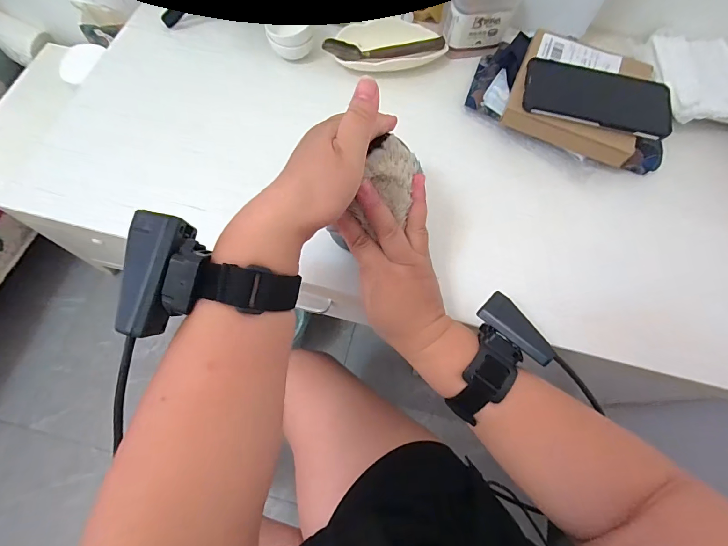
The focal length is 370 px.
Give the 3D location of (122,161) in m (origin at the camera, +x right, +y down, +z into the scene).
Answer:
(-0.287, -0.132, 0.435)

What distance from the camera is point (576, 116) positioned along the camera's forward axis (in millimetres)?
415

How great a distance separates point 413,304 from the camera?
0.988ft

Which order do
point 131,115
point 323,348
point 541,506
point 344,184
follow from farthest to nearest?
point 323,348
point 131,115
point 541,506
point 344,184

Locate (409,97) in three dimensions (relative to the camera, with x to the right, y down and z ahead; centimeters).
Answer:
(5.8, -22.4, 46.7)

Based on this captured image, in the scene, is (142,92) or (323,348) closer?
(142,92)

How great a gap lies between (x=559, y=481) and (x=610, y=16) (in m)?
0.57

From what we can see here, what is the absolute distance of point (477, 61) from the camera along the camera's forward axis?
1.614 feet

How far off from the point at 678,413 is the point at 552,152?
38.7 centimetres

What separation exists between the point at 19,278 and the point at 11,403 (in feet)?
1.09

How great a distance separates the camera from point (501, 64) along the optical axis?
0.47 meters

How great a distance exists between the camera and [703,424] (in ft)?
1.52

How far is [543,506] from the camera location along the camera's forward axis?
11.20 inches

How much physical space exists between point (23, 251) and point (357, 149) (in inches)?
44.60

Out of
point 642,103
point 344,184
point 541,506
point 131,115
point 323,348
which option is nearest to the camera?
point 344,184

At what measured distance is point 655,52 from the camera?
0.48 m

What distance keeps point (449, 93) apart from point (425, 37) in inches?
3.51

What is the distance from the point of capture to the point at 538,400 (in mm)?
313

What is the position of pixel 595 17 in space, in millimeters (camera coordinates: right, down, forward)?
(304, -336, 479)

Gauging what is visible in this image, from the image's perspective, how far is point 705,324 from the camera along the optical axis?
1.705 feet

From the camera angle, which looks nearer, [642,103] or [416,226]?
[416,226]

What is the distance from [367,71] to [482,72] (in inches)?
5.95

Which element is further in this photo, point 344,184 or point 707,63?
point 707,63
